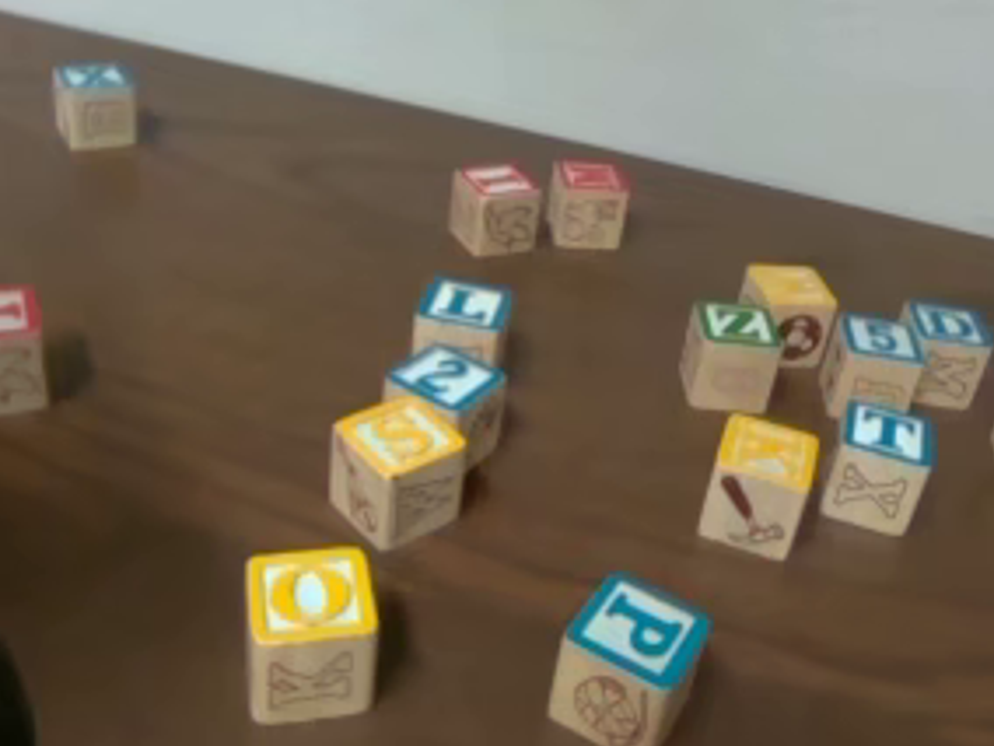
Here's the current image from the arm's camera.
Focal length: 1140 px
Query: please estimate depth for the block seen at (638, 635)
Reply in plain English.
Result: 28.3 cm or so.
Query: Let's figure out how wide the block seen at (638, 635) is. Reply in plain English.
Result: Something like 3.3 cm.
